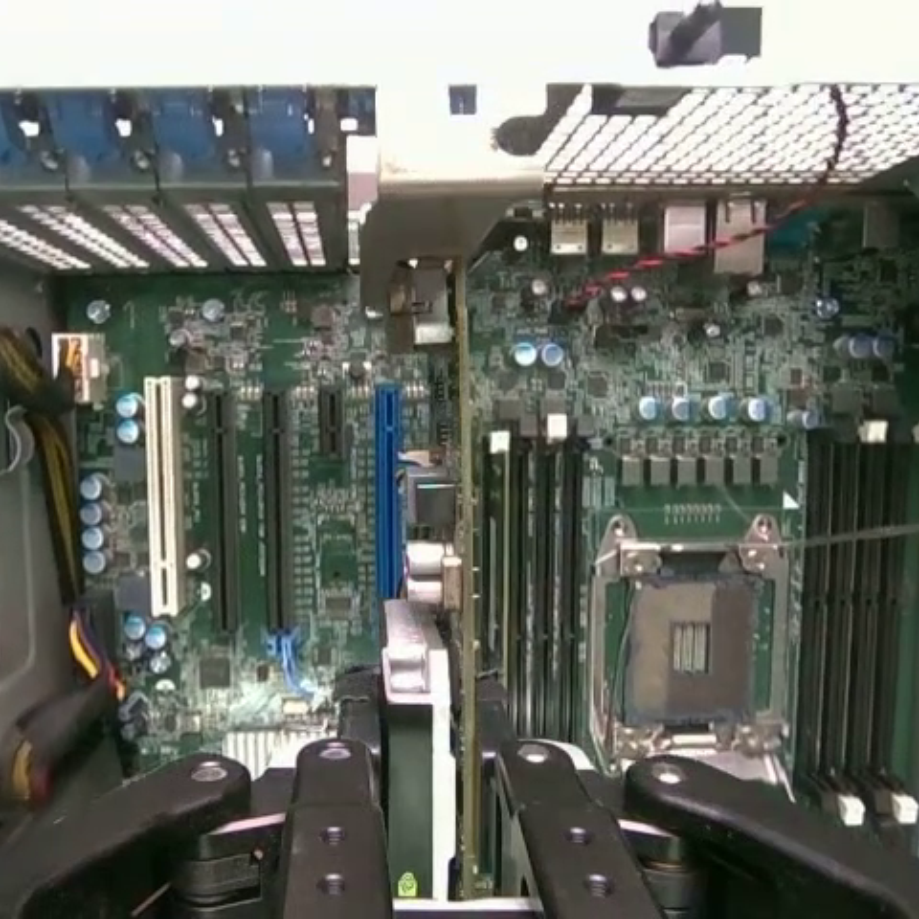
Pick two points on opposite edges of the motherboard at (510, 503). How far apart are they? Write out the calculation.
True span ~ 27.4 cm
Edge pixels: (81, 496), (810, 509)
Span in the image = sqrt((810 - 81)**2 + (509 - 496)**2) = 729 px
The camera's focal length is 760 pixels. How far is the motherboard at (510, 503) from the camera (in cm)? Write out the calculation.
Depth = focal length * true span / span in the image = 760 * 27.4 / 729 = 28.6 cm
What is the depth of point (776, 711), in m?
0.292
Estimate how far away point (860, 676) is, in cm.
28.8
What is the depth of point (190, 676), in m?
0.287
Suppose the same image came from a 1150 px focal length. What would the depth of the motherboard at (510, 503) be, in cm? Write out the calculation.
Depth = focal length * true span / span in the image = 1150 * 27.4 / 729 = 43.2 cm
